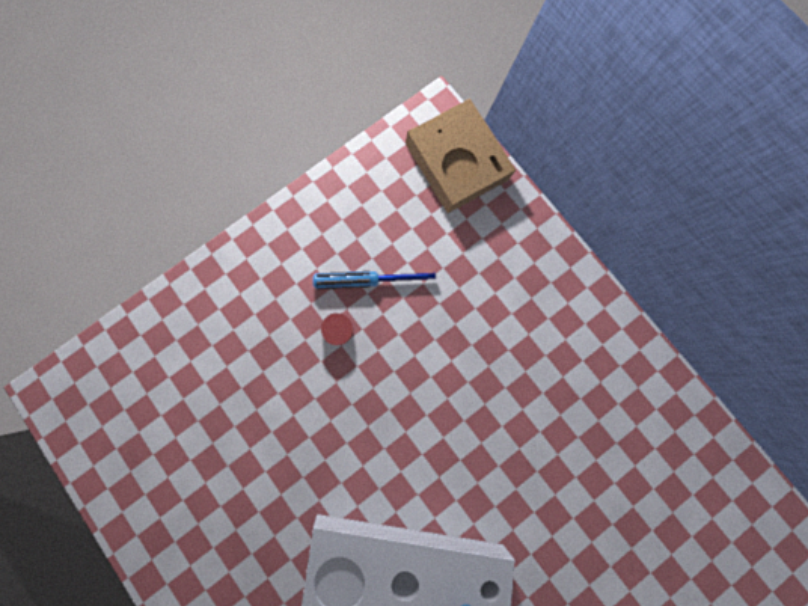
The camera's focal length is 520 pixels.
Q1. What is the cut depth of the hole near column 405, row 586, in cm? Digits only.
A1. 2.8

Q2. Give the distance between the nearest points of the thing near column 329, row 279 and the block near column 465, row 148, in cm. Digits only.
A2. 7.9

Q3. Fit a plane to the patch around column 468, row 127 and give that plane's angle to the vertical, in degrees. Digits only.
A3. 90

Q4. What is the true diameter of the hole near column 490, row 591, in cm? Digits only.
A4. 2.0

